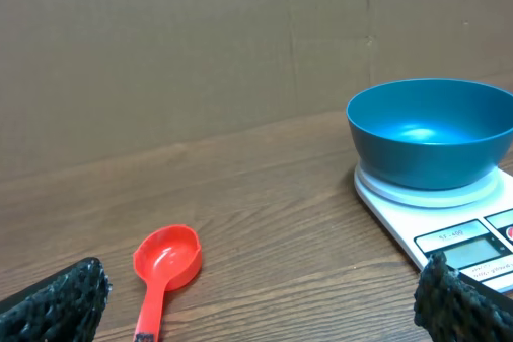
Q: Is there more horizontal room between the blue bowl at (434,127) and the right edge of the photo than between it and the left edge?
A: no
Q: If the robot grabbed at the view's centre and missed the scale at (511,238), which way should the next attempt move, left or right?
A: right
